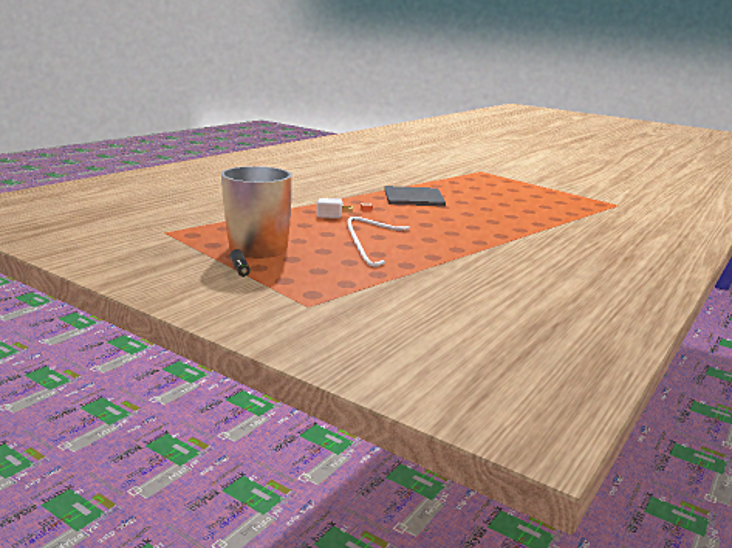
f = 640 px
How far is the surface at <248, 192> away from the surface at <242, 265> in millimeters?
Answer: 84 mm
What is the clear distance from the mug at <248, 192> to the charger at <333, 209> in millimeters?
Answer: 82 mm
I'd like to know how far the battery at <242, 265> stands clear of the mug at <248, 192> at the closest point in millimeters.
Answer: 10 mm
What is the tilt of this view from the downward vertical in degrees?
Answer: 69°
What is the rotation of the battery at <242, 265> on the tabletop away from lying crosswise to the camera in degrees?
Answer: 70°
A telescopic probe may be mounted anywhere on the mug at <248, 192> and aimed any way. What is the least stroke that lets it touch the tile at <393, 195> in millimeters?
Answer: 217 mm
